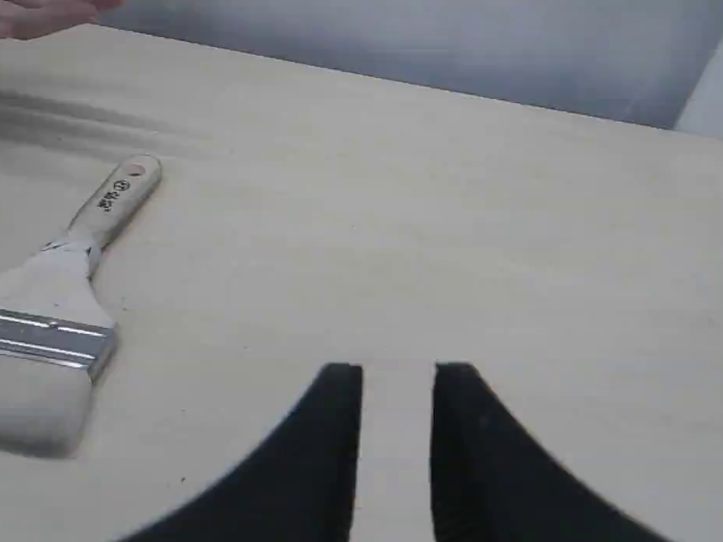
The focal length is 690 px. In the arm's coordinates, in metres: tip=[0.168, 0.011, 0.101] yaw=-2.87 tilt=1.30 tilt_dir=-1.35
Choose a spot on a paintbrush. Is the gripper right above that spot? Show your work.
Paintbrush: pixel (14, 325)
Spot straight below the gripper: below the picture
Gap right in the picture ≈ -0.148 m
Gap up in the picture ≈ 0.150 m
Picture right, in the arm's axes = (cos(yaw), sin(yaw)) = (cos(-2.87), sin(-2.87)) = (-0.963, -0.268)
Picture up, in the arm's axes = (-sin(yaw), cos(yaw)) = (0.268, -0.963)
Move = gap right × picture right + gap up × picture up = -0.148 × (-0.963, -0.268) + 0.150 × (0.268, -0.963) = (0.183, -0.105) m
Goal = tip + move = (0.168, 0.011) + (0.183, -0.105) = (0.351, -0.094) m
Distance to move = √(0.183² + (-0.105)²) = 0.211 m
Lined up (within 0.02 m)? 0.211 ≥ 0.02, so no
